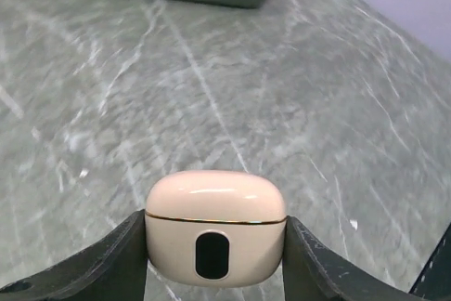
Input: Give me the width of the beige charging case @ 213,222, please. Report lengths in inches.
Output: 2.0 inches
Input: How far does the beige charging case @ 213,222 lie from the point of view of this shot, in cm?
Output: 12.9 centimetres
